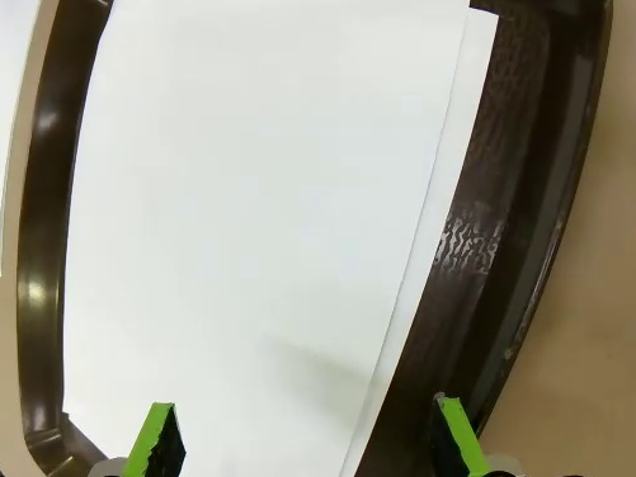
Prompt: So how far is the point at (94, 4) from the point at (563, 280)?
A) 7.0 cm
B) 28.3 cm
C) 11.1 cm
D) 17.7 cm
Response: B

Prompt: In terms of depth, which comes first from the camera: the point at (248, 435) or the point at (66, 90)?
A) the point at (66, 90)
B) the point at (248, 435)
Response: B

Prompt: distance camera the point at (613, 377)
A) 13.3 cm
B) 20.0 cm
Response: A

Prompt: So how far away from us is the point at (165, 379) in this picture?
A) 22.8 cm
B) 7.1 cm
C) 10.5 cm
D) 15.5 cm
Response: A

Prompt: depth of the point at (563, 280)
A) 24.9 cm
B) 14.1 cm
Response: B

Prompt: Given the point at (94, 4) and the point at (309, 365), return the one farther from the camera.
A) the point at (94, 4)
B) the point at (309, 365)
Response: A

